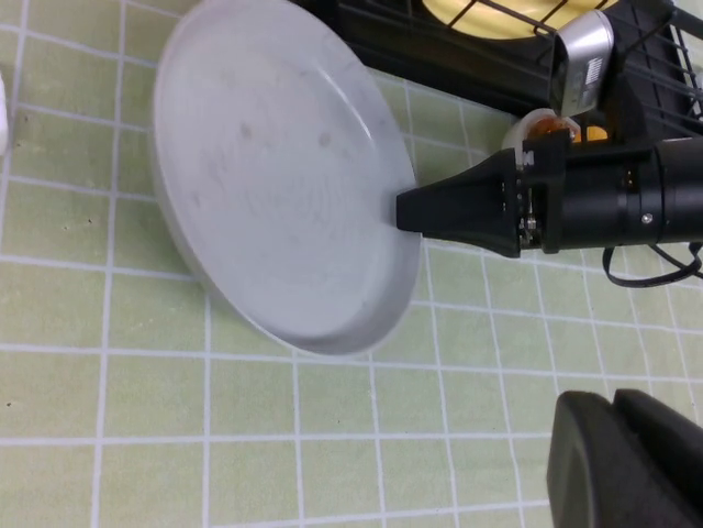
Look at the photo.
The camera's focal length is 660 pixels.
the surface at (367, 510) range from camera - 0.361 metres
depth order the surface at (345, 185) vs the surface at (47, 458) - farther - the surface at (345, 185)
distance camera to the surface at (252, 24) - 0.370 metres
the surface at (432, 388) camera distance - 0.412 metres
distance from camera to the surface at (296, 387) - 0.367 metres
depth to the surface at (620, 65) - 0.364 metres
the surface at (345, 185)–the surface at (296, 387) distance - 0.131 metres
measured distance the surface at (367, 510) to the surface at (620, 65) - 0.278 metres
